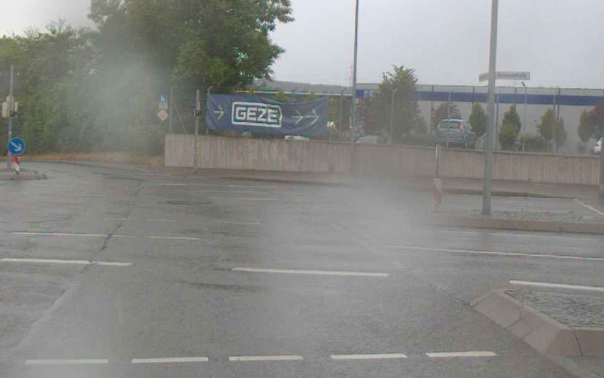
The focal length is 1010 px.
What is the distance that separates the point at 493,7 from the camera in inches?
775

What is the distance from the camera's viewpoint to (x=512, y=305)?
8.79 metres

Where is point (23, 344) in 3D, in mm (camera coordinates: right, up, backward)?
(-2050, -1084, -7410)

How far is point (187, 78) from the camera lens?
5183 centimetres

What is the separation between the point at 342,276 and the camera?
11.2m

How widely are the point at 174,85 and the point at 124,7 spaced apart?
737cm

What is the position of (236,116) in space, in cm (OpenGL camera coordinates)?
(-288, 305, -4399)

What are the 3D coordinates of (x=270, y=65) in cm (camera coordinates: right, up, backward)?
(-155, 582, -4950)

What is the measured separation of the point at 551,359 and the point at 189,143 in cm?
3932

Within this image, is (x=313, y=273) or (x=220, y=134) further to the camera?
(x=220, y=134)

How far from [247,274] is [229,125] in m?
33.3

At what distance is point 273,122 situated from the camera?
42541 millimetres

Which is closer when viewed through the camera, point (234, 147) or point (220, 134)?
point (234, 147)

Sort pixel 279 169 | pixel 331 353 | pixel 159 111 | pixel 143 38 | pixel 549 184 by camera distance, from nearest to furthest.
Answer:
pixel 331 353 < pixel 549 184 < pixel 279 169 < pixel 159 111 < pixel 143 38

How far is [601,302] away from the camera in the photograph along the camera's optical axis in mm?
8870

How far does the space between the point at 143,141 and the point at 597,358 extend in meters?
49.3

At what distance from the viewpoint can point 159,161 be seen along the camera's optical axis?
47521 millimetres

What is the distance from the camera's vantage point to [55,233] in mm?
15804

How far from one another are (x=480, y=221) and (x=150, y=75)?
3485 cm

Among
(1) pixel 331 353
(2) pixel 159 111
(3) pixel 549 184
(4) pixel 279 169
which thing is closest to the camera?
(1) pixel 331 353

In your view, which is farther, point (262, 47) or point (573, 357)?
point (262, 47)

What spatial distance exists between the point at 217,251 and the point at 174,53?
1588 inches

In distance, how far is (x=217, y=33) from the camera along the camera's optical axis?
4759 centimetres
